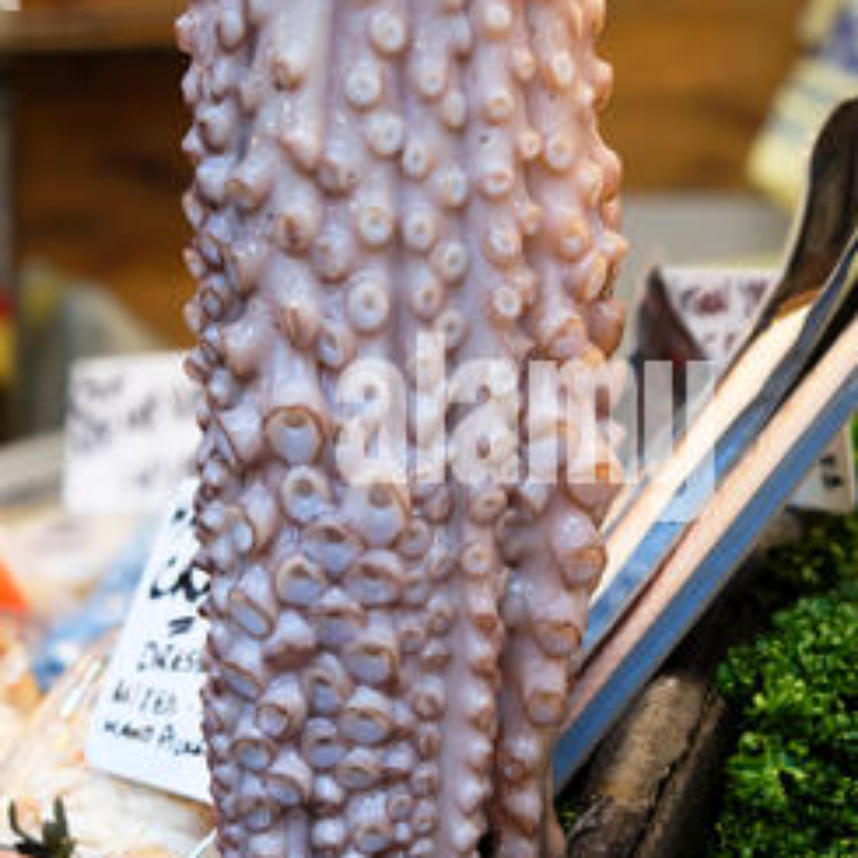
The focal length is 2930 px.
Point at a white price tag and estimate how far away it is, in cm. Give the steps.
Location: (159, 670)
Opposite edges: (145, 782), (187, 485)
Span in the image = √((187 − 145)² + (782 − 485)²) = 300 px
True span ≈ 12.0 cm
Depth = focal length × true span / span in the image = 2930 × 12.0 / 300 = 117.2 cm
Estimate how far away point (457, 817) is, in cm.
94.9
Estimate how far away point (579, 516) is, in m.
0.957
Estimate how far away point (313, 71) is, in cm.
90.8
